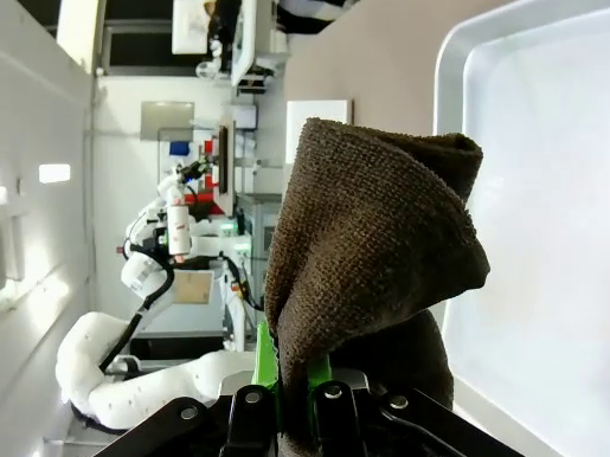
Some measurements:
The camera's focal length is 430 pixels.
Operator: Do you have the tray in sight?
Robot: yes
Operator: Of the two, pixel (474, 342) and the cloth at (371, 245), which one is farther back? Reply in plain English.
Robot: In this photo, of pixel (474, 342) and the cloth at (371, 245), the more distant one is pixel (474, 342).
